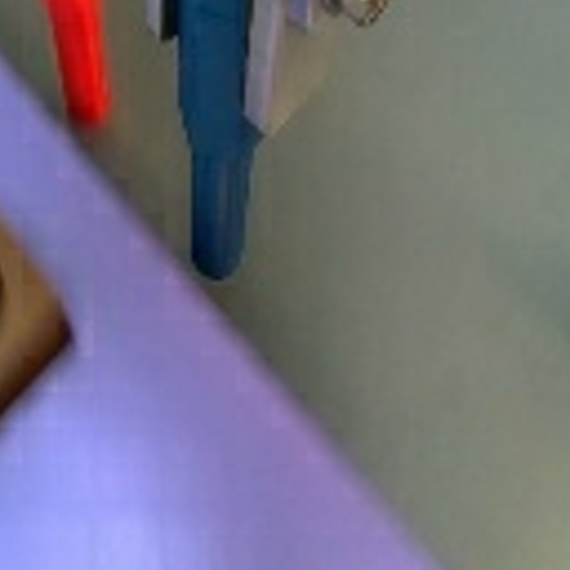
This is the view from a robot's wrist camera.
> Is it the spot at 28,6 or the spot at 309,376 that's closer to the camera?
The spot at 309,376.
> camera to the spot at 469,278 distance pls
Approximately 22.2 cm.
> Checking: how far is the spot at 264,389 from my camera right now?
Approximately 14.3 cm.
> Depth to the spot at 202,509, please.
Approximately 13.2 cm.
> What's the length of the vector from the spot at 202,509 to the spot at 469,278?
Approximately 11.9 cm.
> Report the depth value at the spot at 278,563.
Approximately 13.0 cm.
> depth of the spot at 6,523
Approximately 12.7 cm.
